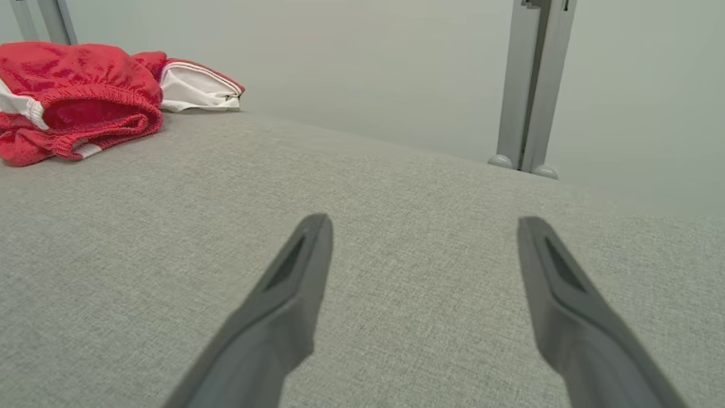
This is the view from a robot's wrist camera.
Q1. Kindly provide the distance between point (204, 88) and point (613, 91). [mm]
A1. From point (204, 88) to point (613, 91) it is 528 mm.

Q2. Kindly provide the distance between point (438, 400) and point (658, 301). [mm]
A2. From point (438, 400) to point (658, 301) it is 150 mm.

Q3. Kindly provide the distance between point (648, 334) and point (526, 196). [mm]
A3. From point (648, 334) to point (526, 196) it is 159 mm.

